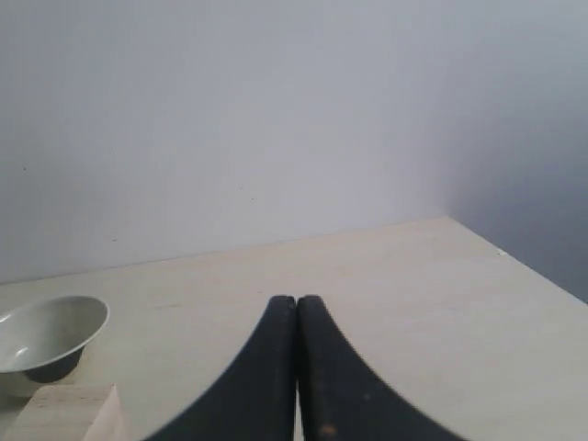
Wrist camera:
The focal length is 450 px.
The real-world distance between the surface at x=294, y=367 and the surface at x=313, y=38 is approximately 57.8 cm.
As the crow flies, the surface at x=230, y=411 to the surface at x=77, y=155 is 62.5 cm.
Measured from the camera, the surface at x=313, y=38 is 61.2 cm away.
